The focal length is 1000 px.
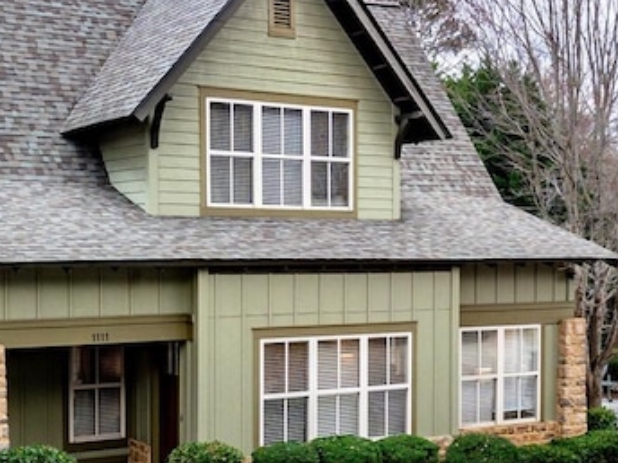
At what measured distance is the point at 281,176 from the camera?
14.6 m

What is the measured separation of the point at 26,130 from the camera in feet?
48.9

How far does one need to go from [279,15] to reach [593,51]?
6.88 metres

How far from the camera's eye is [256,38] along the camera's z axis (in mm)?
14520

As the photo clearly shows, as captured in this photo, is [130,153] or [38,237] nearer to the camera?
[38,237]

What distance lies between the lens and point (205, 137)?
556 inches

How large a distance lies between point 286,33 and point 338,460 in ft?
20.4

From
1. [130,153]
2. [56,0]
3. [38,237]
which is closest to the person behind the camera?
[38,237]

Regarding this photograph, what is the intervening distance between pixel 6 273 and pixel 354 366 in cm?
490

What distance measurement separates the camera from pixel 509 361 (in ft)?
51.8

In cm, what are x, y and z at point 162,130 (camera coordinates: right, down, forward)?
(-201, -139, 1384)

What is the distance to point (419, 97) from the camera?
49.6 feet

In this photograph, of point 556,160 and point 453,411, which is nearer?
point 453,411

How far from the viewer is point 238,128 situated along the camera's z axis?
14.4 metres

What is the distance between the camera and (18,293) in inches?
466

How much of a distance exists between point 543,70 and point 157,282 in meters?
10.7

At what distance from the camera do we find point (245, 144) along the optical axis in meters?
14.4

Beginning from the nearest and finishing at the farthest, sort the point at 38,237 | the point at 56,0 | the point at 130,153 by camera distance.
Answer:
the point at 38,237, the point at 130,153, the point at 56,0

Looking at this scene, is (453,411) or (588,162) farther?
(588,162)

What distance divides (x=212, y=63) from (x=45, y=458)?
19.3ft

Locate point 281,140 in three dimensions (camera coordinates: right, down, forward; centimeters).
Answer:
(-41, -133, 1469)

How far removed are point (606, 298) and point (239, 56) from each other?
28.5ft

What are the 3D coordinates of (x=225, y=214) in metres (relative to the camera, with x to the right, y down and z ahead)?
(-1.18, -0.24, 14.19)
